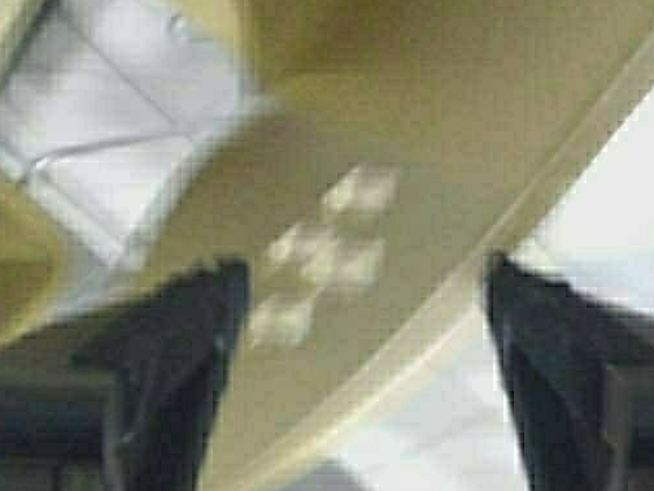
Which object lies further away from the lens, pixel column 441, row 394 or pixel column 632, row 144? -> Pixel column 441, row 394
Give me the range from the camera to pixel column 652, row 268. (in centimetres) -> 102.5 cm
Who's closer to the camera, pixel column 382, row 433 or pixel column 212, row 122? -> Pixel column 212, row 122
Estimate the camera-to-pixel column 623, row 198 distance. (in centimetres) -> 97.7 cm
